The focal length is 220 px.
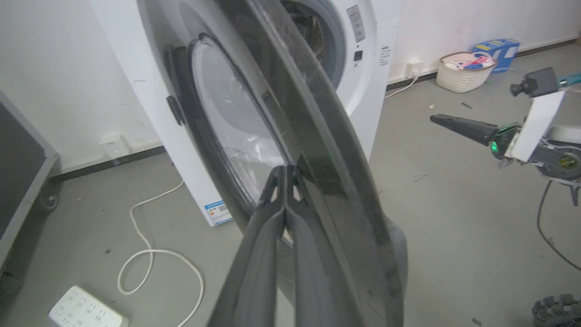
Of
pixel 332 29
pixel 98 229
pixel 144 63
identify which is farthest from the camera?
pixel 98 229

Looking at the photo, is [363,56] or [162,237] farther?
[162,237]

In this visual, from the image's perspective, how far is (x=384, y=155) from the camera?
97.3 centimetres

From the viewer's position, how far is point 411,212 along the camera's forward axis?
29.95 inches

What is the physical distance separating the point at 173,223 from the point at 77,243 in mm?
362

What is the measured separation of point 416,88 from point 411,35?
1.046 feet

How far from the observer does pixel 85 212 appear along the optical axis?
34.87 inches

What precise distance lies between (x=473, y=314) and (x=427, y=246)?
190 millimetres

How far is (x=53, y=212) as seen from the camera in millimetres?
900

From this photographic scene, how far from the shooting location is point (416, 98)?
128.5cm

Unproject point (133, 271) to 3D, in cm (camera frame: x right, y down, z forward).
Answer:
(-49.2, 36.0, 68.8)

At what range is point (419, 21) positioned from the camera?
1150mm

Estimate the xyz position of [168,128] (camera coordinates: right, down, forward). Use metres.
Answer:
(-0.263, -0.066, 0.485)

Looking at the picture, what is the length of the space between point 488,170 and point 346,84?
0.739 meters

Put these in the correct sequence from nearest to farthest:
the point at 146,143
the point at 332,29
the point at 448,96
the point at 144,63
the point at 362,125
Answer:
the point at 144,63 < the point at 332,29 < the point at 362,125 < the point at 146,143 < the point at 448,96

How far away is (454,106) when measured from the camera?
1.195 meters

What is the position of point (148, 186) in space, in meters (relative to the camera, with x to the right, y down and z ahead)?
(-0.611, 0.124, 0.958)

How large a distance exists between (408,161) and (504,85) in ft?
3.292

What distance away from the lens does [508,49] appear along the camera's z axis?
129.0cm

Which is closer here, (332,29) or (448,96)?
(332,29)

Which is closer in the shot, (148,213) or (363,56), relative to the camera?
(363,56)

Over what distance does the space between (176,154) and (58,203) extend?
2.868 feet

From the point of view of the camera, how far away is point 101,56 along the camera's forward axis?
0.796 metres
